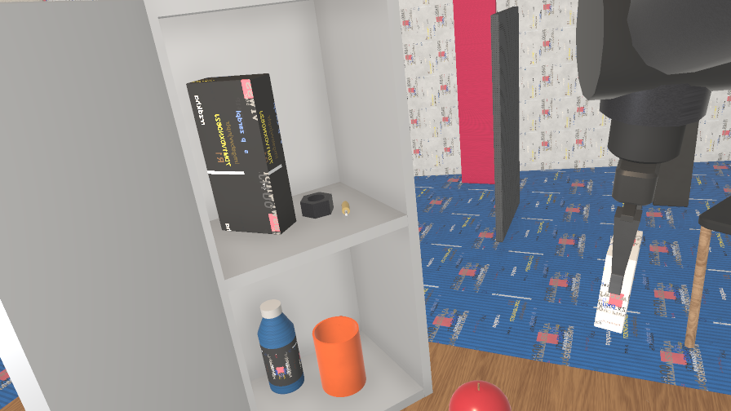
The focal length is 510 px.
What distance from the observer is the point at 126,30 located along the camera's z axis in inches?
15.66

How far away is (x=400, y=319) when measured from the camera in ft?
2.435

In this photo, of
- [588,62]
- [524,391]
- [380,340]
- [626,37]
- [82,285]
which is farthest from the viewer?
[380,340]

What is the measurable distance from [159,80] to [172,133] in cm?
4.7

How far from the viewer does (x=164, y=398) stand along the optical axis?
0.403 meters

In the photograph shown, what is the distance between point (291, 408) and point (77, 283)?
0.497 m

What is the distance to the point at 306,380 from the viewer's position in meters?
0.791

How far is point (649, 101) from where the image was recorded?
1.345 ft

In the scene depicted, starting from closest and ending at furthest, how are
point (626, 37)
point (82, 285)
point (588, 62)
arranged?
point (82, 285) < point (626, 37) < point (588, 62)

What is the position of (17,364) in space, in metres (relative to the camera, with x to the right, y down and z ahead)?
(-0.182, 0.084, 0.269)

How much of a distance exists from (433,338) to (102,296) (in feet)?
5.392

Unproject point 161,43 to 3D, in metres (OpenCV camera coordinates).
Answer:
(-0.178, -0.141, 0.448)

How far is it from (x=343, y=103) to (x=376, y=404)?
42.5 cm

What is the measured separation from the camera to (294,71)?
27.73 inches

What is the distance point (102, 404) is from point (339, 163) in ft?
1.639

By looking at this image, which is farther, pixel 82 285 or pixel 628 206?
pixel 628 206

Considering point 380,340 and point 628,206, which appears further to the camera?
point 380,340

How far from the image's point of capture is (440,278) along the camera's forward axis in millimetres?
2249

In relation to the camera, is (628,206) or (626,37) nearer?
(626,37)

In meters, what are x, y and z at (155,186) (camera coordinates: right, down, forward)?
(-0.173, -0.016, 0.421)

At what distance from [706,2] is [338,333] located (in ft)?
2.113

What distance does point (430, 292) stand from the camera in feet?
7.072

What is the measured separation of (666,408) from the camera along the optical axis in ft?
2.226
